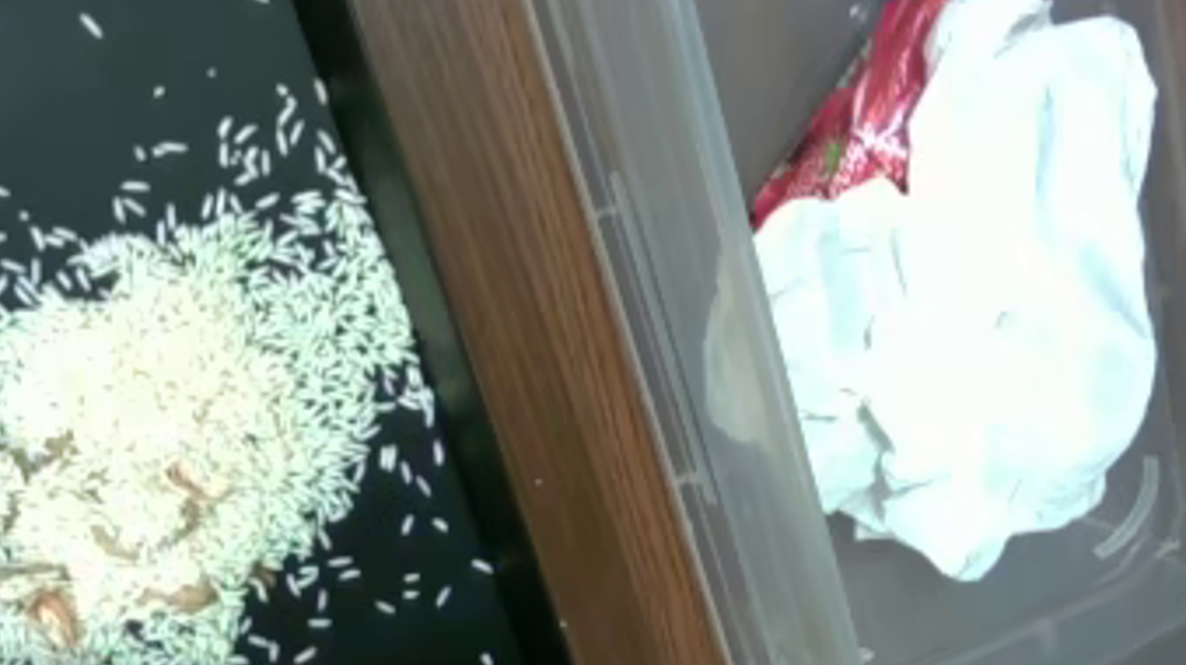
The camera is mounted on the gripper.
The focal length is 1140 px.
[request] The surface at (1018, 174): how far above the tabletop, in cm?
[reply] approx. 3.3 cm
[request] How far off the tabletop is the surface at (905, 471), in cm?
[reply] approx. 2.8 cm
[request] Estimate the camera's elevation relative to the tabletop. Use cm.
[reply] approx. 32.7 cm
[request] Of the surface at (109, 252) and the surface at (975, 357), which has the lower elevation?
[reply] the surface at (109, 252)
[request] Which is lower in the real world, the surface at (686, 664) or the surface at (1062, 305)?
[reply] the surface at (686, 664)
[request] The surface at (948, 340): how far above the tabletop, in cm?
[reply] approx. 3.4 cm
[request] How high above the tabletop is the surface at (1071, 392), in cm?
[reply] approx. 4.2 cm
